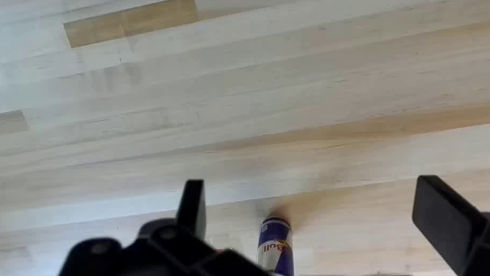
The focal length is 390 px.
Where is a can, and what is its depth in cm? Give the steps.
Pixel: (275, 244)
Opposite edges: (257, 248), (292, 246)
Size in pixels = √((292 − 257)² + (248 − 246)²) = 35 px
Actual size ≈ 5.2 cm
Distance from the camera = focal length × actual size / size in pixels = 390 × 5.2 / 35 = 57.9 cm
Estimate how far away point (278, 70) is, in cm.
52.9
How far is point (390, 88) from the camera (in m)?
0.521
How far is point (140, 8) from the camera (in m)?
0.519
